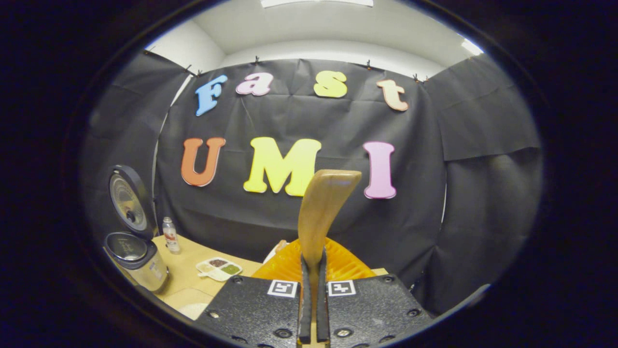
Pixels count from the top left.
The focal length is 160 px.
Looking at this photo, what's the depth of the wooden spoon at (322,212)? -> 8.7 centimetres.
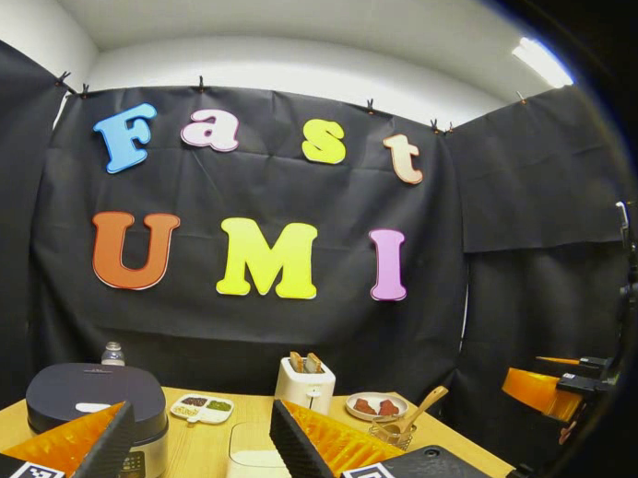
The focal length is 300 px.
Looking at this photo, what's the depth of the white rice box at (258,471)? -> 30.6 centimetres.
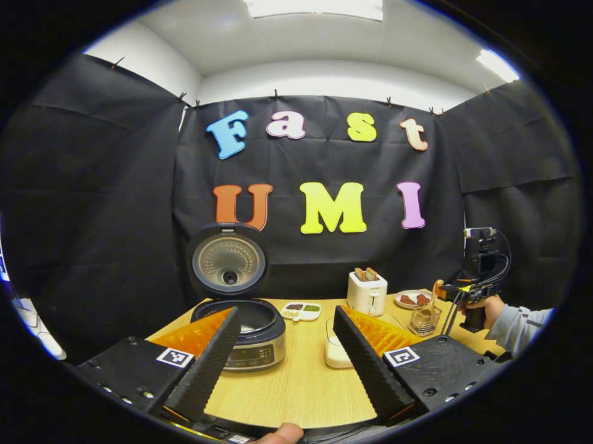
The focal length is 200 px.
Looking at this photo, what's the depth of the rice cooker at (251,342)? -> 32.1 centimetres.
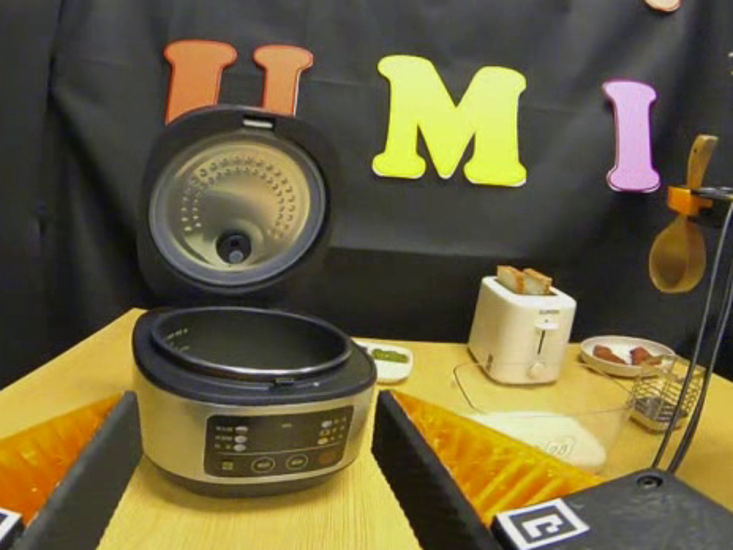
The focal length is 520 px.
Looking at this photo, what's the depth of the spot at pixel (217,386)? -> 39.1 centimetres.
